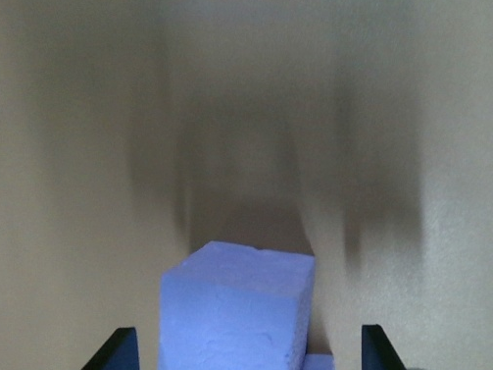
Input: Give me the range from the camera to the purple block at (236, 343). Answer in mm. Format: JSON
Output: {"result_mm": 148}
